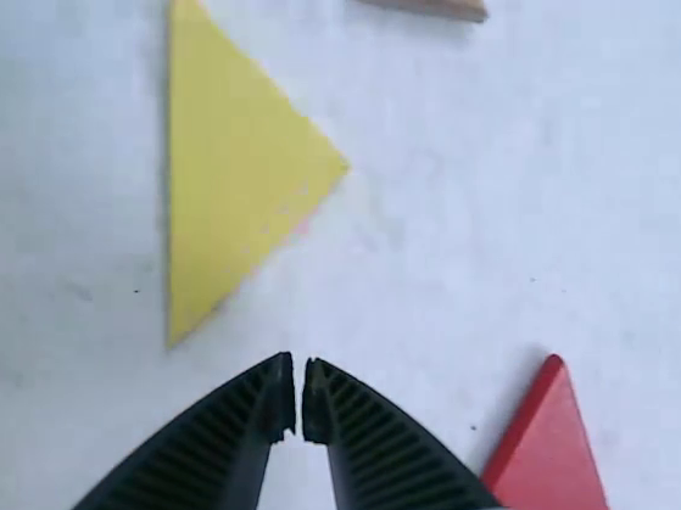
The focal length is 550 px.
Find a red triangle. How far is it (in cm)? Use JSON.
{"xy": [558, 468], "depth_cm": 15.0}
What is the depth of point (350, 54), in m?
0.143
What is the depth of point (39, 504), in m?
0.163
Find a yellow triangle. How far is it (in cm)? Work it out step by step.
Pixel: (229, 171)
Edge pixels: (166, 173), (344, 174)
Apparent size = √((344 - 166)² + (174 - 173)²) = 178 px
Real size ≈ 4.6 cm
Depth = focal length · real size / apparent size = 550 · 4.6 / 178 = 14.2 cm
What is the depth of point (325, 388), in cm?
11.2
